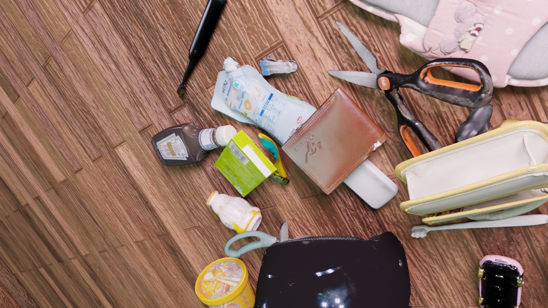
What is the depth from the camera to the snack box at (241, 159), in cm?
68.2
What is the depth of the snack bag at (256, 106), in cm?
62.4
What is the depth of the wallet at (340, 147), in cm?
56.1
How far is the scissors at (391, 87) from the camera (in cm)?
47.4
